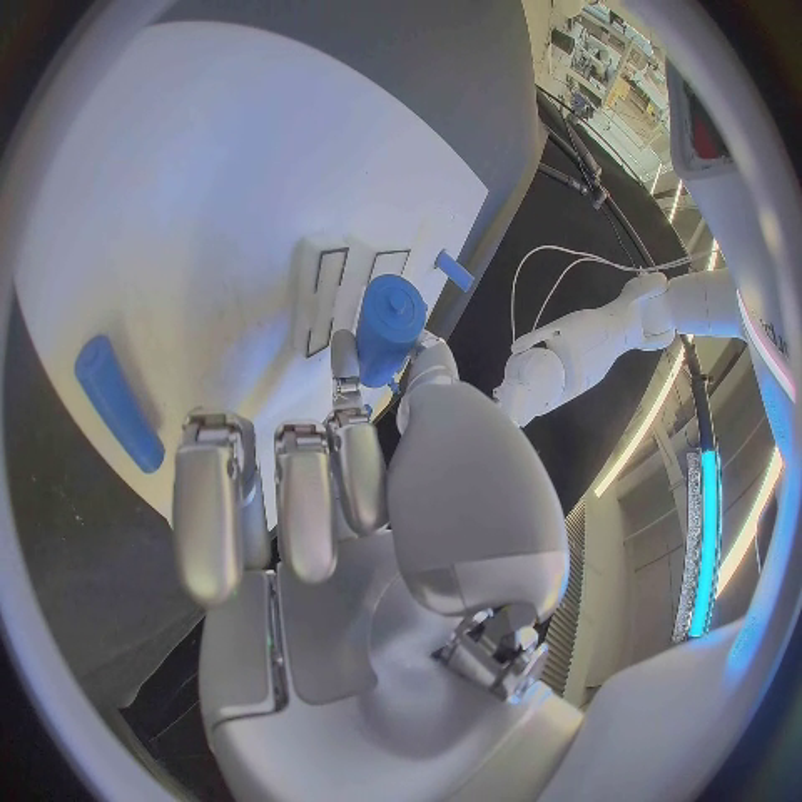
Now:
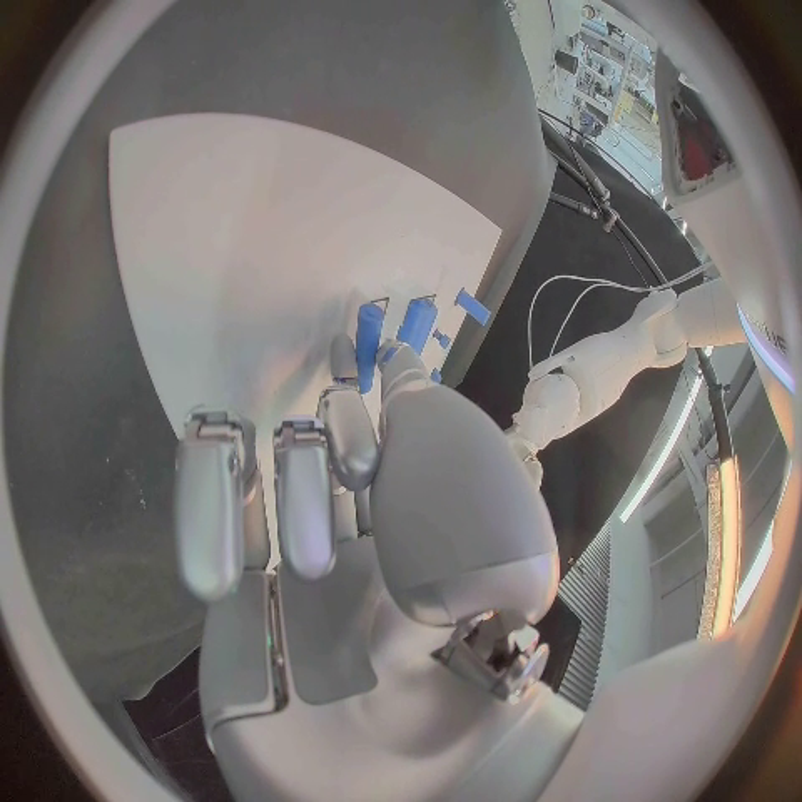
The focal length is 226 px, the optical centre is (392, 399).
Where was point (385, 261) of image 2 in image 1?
[347, 206]
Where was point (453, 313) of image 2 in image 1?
[433, 276]
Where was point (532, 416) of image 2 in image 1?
[514, 392]
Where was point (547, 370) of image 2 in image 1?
[530, 343]
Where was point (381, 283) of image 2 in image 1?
[343, 232]
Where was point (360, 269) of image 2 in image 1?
[313, 214]
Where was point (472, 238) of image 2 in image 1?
[455, 192]
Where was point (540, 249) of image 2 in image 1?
[527, 219]
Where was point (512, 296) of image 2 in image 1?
[495, 265]
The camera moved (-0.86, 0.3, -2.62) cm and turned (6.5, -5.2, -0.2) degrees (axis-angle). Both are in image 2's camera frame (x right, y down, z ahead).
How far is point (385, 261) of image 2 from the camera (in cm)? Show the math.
In image 1: (347, 206)
Lens distortion: too large to triangulate
Depth by eye ≈ 13.6 cm
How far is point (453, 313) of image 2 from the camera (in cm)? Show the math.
In image 1: (433, 276)
Lens distortion: too large to triangulate
Depth by eye ≈ 29.0 cm
